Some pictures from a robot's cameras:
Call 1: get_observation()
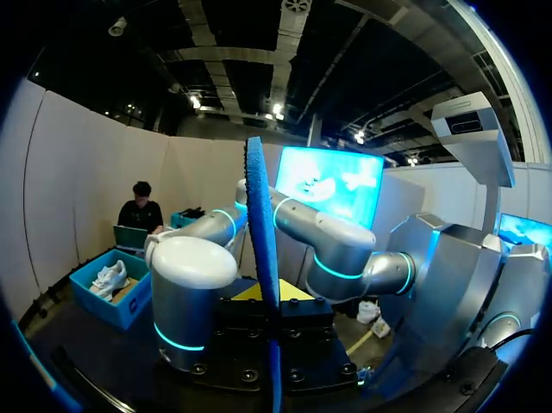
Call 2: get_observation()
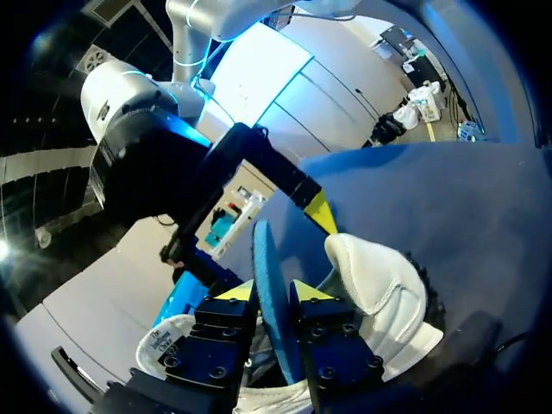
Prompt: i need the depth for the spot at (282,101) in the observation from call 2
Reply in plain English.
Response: The depth is 179 centimeters.

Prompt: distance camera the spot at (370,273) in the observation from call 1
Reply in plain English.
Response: 36 centimeters.

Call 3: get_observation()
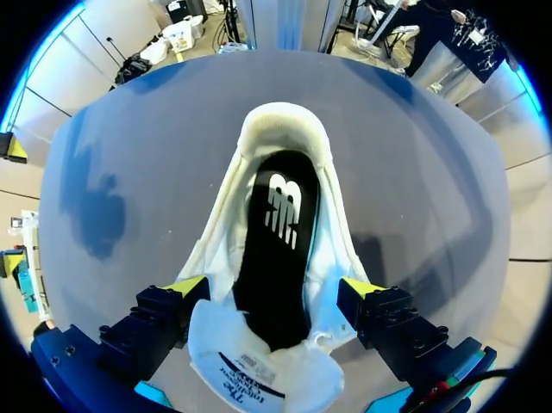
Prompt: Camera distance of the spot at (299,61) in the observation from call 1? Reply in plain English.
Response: That's 302 centimeters.

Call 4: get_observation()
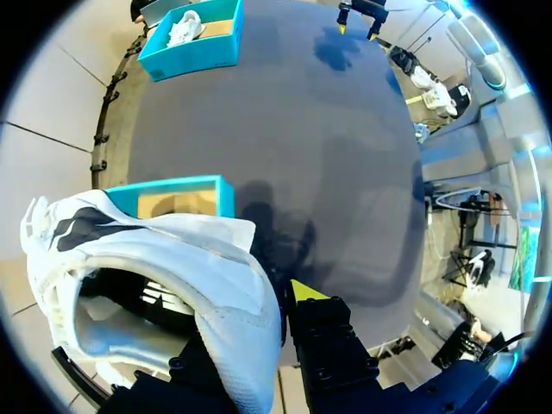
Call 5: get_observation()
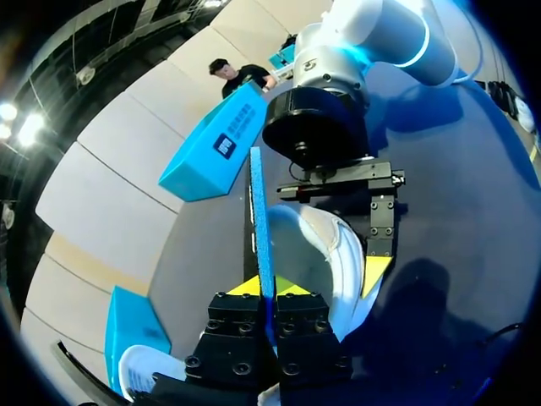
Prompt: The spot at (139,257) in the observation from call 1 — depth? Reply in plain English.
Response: The spot at (139,257) in the observation from call 1 sits about 92 centimeters away.

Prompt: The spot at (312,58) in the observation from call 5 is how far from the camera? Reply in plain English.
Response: Estimated at 15 centimeters.

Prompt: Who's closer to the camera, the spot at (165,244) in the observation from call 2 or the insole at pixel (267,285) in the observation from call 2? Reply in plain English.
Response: Going with the insole at pixel (267,285) in the observation from call 2.

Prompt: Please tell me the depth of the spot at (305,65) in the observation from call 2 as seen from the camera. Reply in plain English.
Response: Looks like 110 centimeters.

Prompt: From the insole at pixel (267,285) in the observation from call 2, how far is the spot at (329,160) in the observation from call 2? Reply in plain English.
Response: Around 58 centimeters, point to point.

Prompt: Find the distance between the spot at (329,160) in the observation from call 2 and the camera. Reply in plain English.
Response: 59 centimeters or so.

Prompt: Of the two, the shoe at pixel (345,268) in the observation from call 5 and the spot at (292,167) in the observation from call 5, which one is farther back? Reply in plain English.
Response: That's the spot at (292,167) in the observation from call 5.

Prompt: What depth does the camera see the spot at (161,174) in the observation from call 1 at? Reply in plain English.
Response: I'd estimate 250 centimeters.

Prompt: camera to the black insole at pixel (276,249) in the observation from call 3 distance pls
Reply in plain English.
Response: Looks like 15 centimeters.

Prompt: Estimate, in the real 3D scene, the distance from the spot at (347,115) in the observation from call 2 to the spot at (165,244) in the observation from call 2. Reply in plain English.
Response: Roughly 309 centimeters in a straight line.

